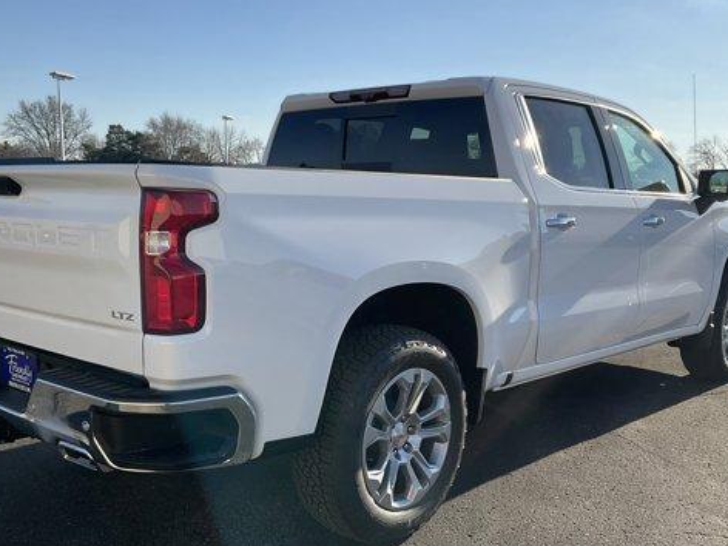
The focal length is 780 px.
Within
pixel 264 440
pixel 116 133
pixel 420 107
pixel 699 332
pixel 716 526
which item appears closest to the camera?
pixel 264 440

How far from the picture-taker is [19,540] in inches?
128

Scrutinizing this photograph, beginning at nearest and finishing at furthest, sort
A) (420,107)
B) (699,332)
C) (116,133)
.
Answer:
(420,107), (699,332), (116,133)

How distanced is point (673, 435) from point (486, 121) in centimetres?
227

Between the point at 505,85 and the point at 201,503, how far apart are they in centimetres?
258

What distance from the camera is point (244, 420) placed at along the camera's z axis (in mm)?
2575

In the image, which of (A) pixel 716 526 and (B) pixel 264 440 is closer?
(B) pixel 264 440

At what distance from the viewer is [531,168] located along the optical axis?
3.95 meters

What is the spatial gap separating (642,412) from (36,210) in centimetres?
401

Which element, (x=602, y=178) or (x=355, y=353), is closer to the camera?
(x=355, y=353)

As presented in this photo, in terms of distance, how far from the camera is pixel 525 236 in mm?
3761

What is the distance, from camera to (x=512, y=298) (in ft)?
12.2

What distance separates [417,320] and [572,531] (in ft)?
3.78

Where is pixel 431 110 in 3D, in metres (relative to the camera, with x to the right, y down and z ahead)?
(0.36, -0.88, 4.24)

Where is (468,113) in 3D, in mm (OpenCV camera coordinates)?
(544, -835, 4096)

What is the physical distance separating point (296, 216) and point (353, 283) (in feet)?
1.14

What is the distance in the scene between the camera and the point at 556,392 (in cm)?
566

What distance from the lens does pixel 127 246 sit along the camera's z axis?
98.0 inches

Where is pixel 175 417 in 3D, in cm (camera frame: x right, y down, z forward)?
(-60, 46, 247)

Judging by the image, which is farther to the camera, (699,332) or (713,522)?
(699,332)

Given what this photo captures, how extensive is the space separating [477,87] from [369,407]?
6.18 ft

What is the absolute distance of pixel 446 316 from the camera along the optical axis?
11.8ft

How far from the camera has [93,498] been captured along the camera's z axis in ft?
12.0
